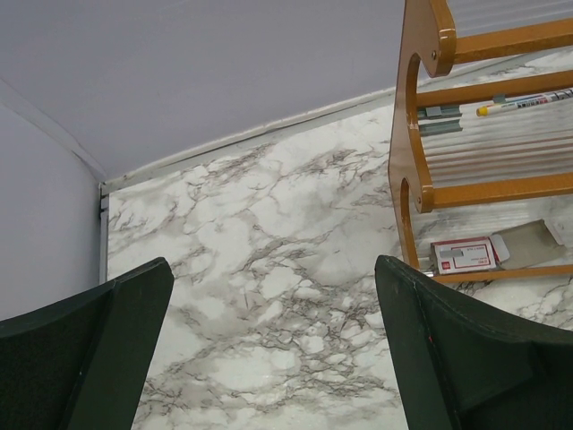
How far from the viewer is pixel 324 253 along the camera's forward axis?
499mm

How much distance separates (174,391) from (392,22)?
0.606 m

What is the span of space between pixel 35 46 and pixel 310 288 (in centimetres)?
47.2

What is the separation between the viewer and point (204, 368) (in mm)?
458

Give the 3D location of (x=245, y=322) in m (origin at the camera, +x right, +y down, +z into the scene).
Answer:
(-0.060, 0.140, 0.475)

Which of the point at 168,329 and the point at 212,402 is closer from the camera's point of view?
the point at 212,402

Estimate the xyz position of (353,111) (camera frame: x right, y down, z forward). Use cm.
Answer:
(11.0, -18.8, 60.8)

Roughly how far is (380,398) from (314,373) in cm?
8.2

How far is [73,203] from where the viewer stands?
0.570 metres

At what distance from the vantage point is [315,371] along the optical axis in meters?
0.431

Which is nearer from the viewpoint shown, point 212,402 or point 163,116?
point 212,402

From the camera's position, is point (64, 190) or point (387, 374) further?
point (64, 190)

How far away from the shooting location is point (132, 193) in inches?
24.32

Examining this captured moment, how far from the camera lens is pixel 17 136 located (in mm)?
486

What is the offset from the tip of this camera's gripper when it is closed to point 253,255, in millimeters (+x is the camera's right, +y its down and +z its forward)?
(-46, 34, 369)

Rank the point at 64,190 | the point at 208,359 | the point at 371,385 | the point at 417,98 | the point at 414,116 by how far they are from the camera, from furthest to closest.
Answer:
the point at 64,190
the point at 208,359
the point at 371,385
the point at 417,98
the point at 414,116

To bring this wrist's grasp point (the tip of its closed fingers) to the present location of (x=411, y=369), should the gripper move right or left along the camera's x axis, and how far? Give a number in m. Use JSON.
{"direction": "right", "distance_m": 0.045}

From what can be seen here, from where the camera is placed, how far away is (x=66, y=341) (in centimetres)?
7.8

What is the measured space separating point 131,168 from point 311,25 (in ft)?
1.326

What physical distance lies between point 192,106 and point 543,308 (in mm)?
567

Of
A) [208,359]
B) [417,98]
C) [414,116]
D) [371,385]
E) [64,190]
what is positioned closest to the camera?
[414,116]

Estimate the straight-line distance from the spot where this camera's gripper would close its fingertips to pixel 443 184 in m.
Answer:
0.261

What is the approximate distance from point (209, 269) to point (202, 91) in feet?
0.910

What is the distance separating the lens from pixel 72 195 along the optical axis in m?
0.572

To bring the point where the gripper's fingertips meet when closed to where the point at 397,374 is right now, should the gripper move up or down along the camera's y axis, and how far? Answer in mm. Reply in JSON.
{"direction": "down", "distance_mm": 36}

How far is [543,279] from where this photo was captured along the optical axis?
16.90 inches

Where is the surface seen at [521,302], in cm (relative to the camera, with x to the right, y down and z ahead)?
(28.2, 10.0, 42.3)
